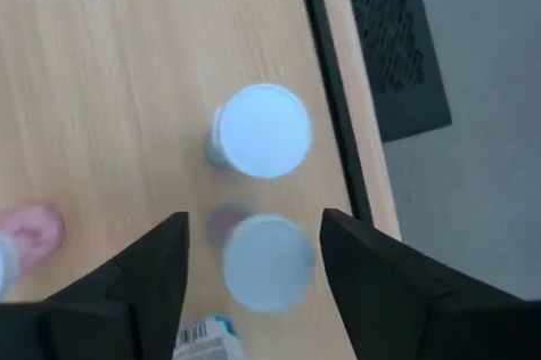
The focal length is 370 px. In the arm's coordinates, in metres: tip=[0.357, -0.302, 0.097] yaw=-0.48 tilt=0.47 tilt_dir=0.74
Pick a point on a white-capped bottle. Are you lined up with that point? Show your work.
White-capped bottle: pixel (269, 263)
Going straight down, the gripper lands at: (255, 226)
Error right in the image ≈ 0.001 m
Error up in the image ≈ -0.009 m
Image right, in the arm's axes = (cos(yaw), sin(yaw)) = (cos(-0.48), sin(-0.48)) = (0.887, -0.462)
Image up, in the arm's axes = (-sin(yaw), cos(yaw)) = (0.462, 0.887)
Move = error right × image right + error up × image up = 0.001 × (0.887, -0.462) + (-0.009) × (0.462, 0.887) = (-0.003, -0.008) m
New position = tip + move = (0.357, -0.302) + (-0.003, -0.008) = (0.354, -0.310) m
Length of the move = √((-0.003)² + (-0.008)²) = 0.009 m
Lined up (within 0.02 m)? 0.009 < 0.02, so yes
